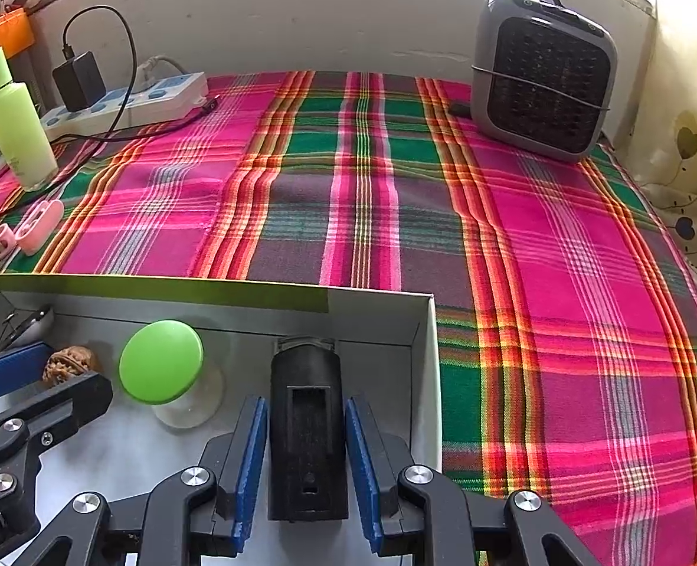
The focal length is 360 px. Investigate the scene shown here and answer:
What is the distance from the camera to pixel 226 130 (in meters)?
0.275

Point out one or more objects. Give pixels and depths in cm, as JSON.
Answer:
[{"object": "black rectangular block", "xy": [307, 439], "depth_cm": 10.3}, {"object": "jar", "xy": [161, 362], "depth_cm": 11.0}]

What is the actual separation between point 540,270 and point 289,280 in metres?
0.137

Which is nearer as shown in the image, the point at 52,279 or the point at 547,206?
the point at 52,279

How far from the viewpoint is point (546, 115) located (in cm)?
23.5

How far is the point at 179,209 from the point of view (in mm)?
207

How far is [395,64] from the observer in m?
0.423

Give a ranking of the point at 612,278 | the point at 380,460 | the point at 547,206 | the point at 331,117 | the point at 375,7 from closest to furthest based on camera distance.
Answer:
the point at 380,460 < the point at 612,278 < the point at 547,206 < the point at 331,117 < the point at 375,7

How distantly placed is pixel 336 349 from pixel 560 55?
0.263 metres

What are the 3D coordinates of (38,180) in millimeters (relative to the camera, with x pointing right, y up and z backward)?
(-284, 107, -240)

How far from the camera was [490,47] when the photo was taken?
8.54 inches

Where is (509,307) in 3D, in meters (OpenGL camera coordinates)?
(0.079, -0.011, -0.165)

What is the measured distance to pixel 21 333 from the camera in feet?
0.391

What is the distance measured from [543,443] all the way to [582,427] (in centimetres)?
2.5

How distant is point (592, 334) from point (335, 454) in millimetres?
146

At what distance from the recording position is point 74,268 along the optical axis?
6.98 inches

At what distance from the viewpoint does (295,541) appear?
10.1 centimetres

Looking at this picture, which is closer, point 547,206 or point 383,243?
point 383,243
